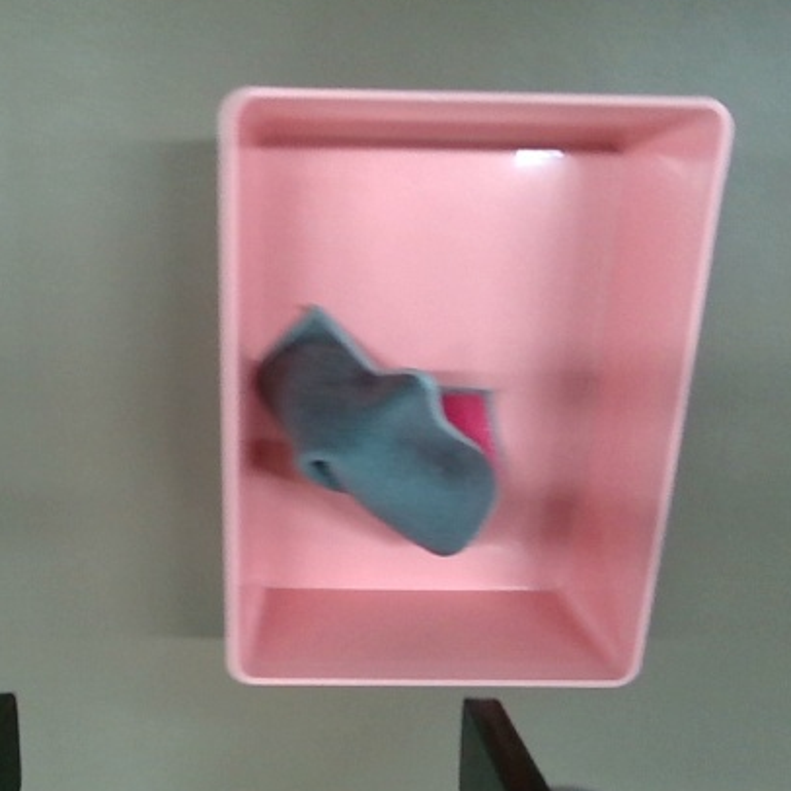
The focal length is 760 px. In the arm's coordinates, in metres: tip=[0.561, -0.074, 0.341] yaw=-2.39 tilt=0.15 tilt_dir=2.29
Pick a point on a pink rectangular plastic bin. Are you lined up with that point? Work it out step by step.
Pink rectangular plastic bin: pixel (511, 244)
Going straight down, the gripper lands at: (275, 406)
Gap right in the image ~ 0.148 m
Gap up in the image ~ 0.094 m
Image right, in the arm's axes = (cos(yaw), sin(yaw)) = (cos(-2.39), sin(-2.39)) = (-0.731, -0.683)
Image up, in the arm's axes = (-sin(yaw), cos(yaw)) = (0.683, -0.731)
Move = gap right * image right + gap up * image up = 0.148 * (-0.731, -0.683) + 0.094 * (0.683, -0.731) = (-0.044, -0.170) m
New position = tip + move = (0.561, -0.074) + (-0.044, -0.170) = (0.517, -0.244) m
Length of the move = sqrt((-0.044)**2 + (-0.170)**2) = 0.176 m
Lined up (within 0.02 m)? 0.176 >= 0.02, so no
